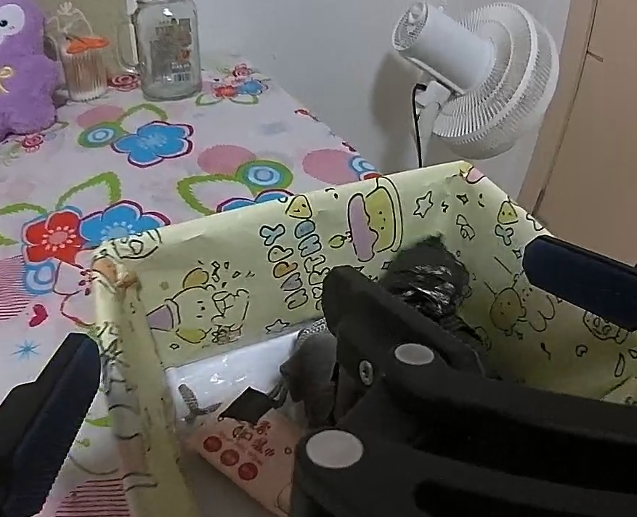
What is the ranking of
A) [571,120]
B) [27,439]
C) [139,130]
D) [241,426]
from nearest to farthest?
[27,439], [241,426], [139,130], [571,120]

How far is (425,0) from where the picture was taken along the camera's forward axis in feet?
2.426

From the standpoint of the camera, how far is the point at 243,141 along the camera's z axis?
425mm

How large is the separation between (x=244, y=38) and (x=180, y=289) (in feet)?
1.856

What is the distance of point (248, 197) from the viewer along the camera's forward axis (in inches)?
14.15

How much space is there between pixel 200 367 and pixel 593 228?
118.5cm

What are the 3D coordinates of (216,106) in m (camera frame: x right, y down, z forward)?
(-0.114, -0.175, 0.484)

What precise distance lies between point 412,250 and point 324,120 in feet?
2.102

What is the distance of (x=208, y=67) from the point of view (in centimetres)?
57.7

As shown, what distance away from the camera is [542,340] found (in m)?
0.199

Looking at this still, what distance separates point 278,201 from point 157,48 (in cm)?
36.3

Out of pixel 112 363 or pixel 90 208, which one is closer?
pixel 112 363

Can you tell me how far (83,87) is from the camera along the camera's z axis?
47.9cm

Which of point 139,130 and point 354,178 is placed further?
point 139,130

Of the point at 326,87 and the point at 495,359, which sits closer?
the point at 495,359

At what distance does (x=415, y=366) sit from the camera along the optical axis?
75 mm

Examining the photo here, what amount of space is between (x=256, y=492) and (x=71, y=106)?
0.502m

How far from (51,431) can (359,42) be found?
0.792 meters

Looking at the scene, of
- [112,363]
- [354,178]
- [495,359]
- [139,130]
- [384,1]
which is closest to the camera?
[112,363]

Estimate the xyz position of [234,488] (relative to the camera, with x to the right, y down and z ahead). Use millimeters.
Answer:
(-34, 105, 182)

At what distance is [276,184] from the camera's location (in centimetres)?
37.4

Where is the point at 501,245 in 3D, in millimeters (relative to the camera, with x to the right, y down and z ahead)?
(94, -5, 215)

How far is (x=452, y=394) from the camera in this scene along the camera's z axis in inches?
2.68
